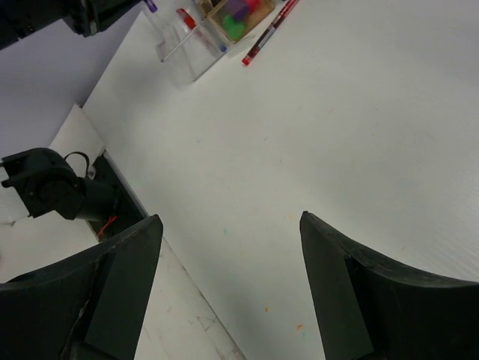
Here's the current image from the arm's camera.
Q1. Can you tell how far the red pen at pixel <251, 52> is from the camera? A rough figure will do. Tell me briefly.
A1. 388 millimeters.

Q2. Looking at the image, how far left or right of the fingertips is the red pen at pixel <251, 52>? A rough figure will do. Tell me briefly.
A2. Approximately 21 millimeters right.

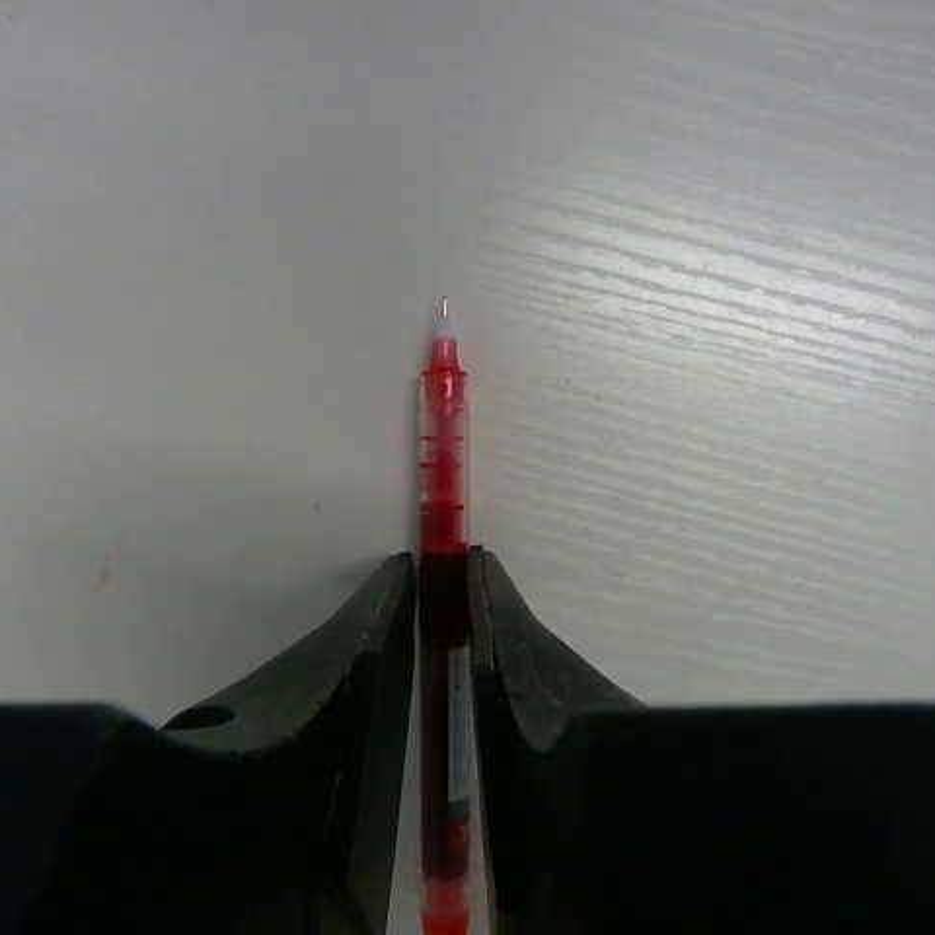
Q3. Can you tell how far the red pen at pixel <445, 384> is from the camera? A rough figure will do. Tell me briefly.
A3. 148 millimeters.

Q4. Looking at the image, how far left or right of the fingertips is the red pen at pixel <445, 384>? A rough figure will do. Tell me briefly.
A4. Approximately 1 millimeter right.

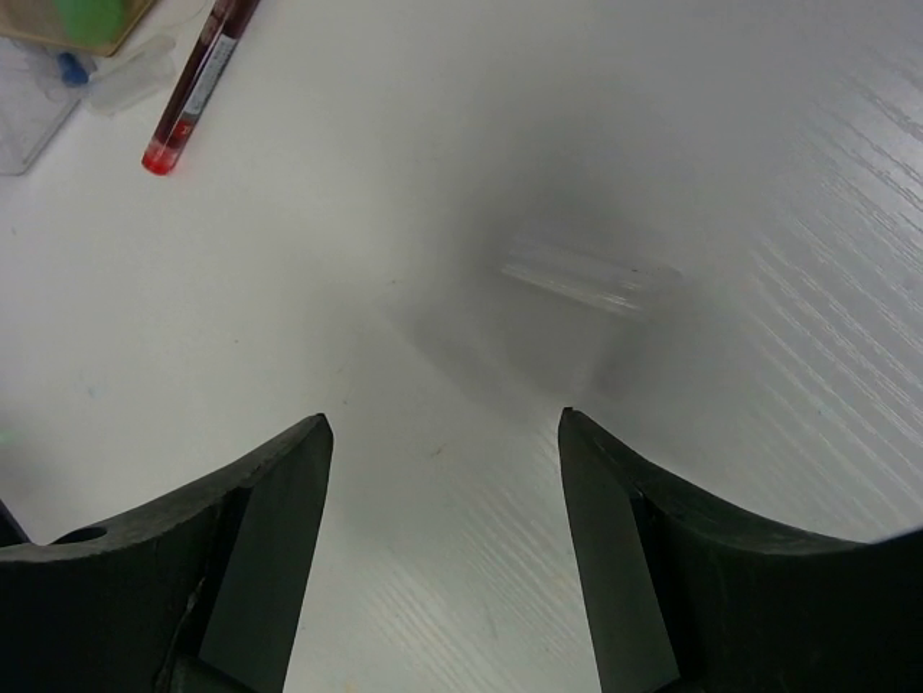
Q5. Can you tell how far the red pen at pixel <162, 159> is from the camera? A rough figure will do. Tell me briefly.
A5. 202 millimeters.

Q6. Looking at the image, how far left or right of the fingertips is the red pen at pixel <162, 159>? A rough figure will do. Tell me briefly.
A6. Approximately 103 millimeters left.

